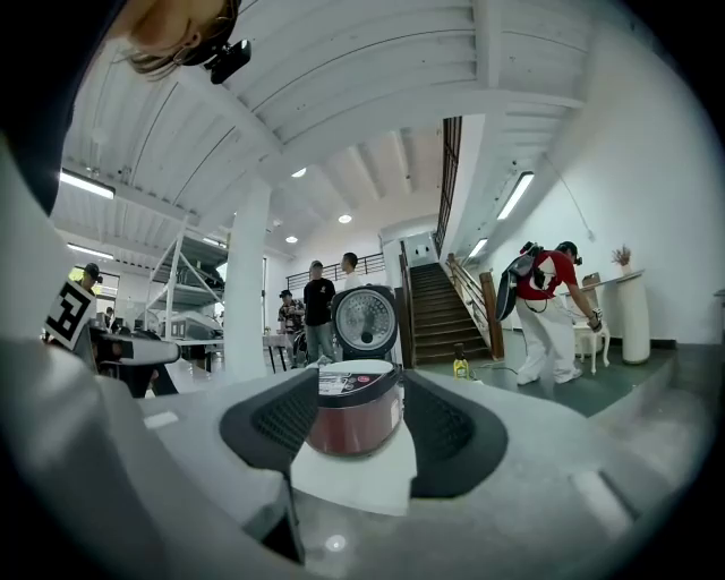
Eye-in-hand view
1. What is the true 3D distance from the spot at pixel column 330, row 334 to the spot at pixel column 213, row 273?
148.3 centimeters
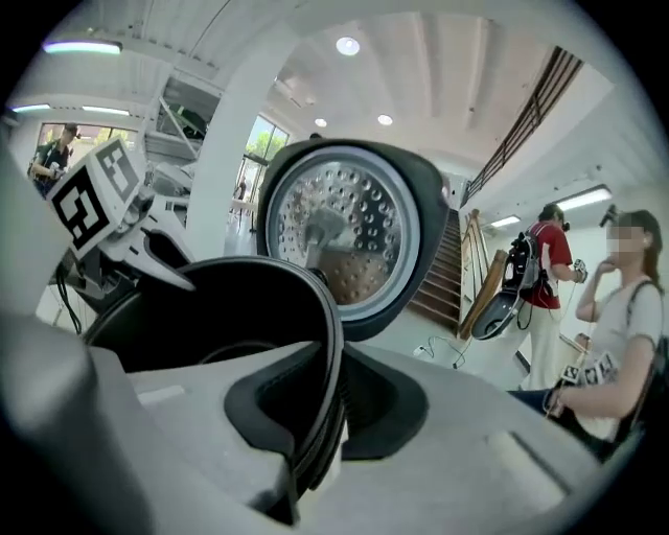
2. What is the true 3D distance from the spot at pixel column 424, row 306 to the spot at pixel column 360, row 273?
239.2 centimeters
